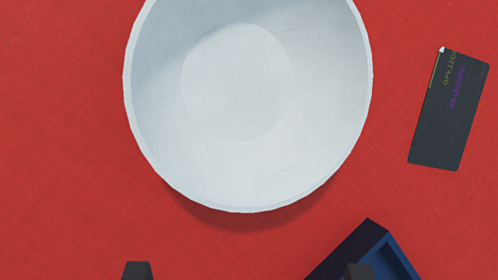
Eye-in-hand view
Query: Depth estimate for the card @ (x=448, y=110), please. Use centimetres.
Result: 26.4 cm.
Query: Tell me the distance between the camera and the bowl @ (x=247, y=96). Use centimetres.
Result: 20.3 cm.
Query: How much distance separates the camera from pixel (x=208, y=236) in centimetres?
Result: 21.7 cm.
